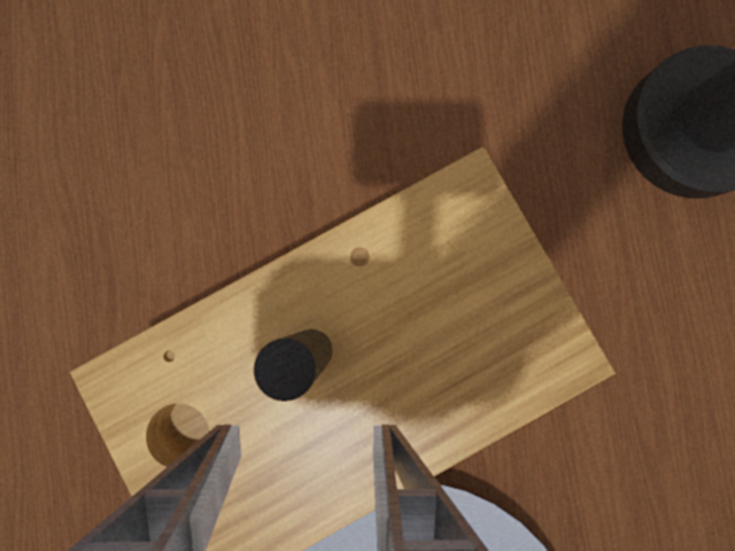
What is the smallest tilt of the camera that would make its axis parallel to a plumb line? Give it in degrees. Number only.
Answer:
4
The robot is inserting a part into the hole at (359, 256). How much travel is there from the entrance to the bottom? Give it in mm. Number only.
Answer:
4
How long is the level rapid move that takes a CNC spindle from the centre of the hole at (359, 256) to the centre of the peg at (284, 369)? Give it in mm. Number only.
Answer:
47
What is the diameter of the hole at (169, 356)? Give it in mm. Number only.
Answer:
5
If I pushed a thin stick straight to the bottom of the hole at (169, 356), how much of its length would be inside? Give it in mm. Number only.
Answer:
4
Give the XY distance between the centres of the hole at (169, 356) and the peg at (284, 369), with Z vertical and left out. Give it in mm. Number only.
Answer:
64
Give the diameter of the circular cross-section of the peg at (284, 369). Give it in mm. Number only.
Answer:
19
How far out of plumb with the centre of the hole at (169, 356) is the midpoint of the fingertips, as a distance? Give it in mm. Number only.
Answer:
76
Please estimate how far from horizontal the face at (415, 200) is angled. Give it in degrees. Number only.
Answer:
0
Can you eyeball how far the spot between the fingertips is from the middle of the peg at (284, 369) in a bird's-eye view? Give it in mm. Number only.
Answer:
16
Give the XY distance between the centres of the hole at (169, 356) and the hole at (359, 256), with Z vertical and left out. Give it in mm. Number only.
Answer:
96
